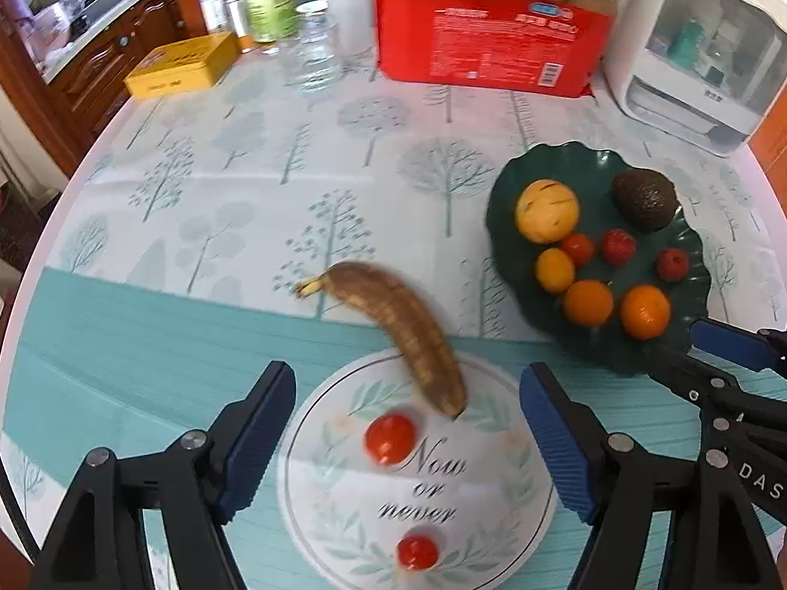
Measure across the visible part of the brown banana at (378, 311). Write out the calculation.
True size ≈ 13.0 cm
Edge pixels: (327, 269), (465, 382)
Apparent size = √((465 - 327)² + (382 - 269)²) = 178 px
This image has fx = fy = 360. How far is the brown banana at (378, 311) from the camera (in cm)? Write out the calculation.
Depth = focal length × true size / apparent size = 360 × 13.0 / 178 = 26.3 cm
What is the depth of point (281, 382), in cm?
10.4
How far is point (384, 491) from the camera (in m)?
0.223
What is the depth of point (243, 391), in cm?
25.3
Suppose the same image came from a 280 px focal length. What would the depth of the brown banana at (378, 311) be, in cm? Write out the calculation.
Depth = focal length × true size / apparent size = 280 × 13.0 / 178 = 20.4 cm
